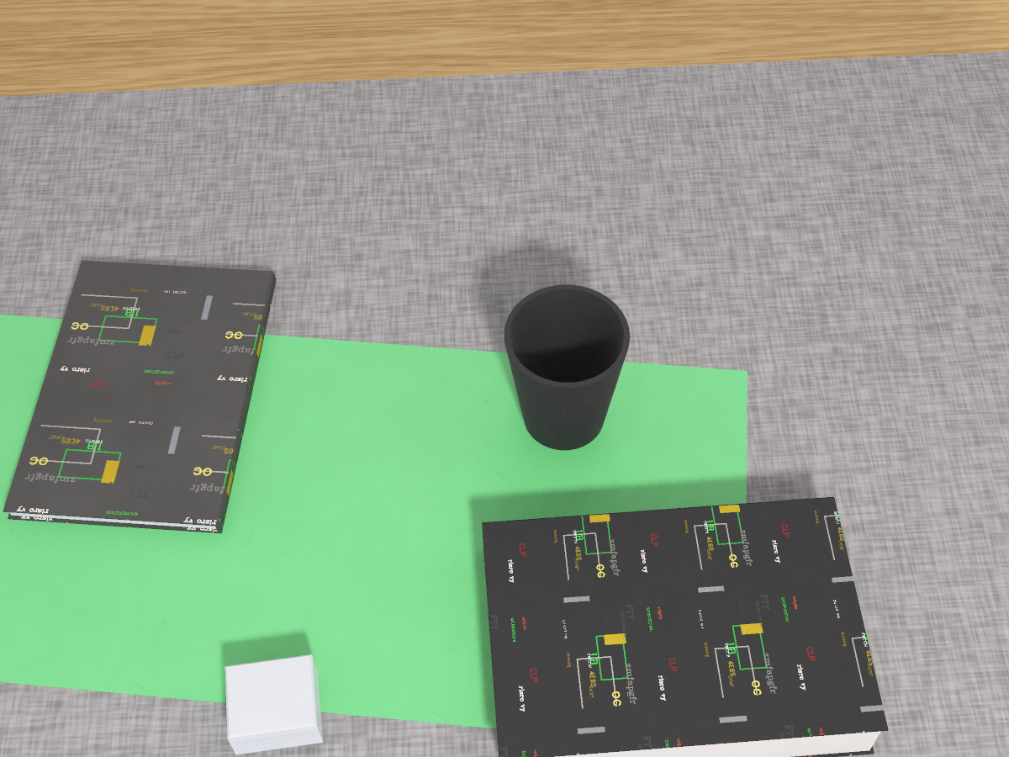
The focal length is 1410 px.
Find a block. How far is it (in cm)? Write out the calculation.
Position in the image: (272, 704)
Edge pixels: (226, 711), (318, 698)
Size in the image = √((318 − 226)² + (711 − 698)²) = 93 px
Actual size ≈ 4.4 cm
Distance = focal length × actual size ÷ size in the image = 1410 × 4.4 ÷ 93 = 66.7 cm
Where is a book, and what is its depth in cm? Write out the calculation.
Position in the image: (679, 634)
Edge pixels: (491, 652), (864, 624)
Size in the image = √((864 − 491)² + (652 − 624)²) = 374 px
Actual size ≈ 18.2 cm
Distance = focal length × actual size ÷ size in the image = 1410 × 18.2 ÷ 374 = 68.6 cm
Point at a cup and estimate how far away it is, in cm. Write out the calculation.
Position in the image: (566, 352)
Edge pixels: (533, 438), (583, 287)
Size in the image = √((583 − 533)² + (438 − 287)²) = 159 px
Actual size ≈ 9.0 cm
Distance = focal length × actual size ÷ size in the image = 1410 × 9.0 ÷ 159 = 79.8 cm
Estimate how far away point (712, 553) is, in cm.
71.1
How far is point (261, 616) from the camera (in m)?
0.73
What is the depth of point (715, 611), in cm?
69.4
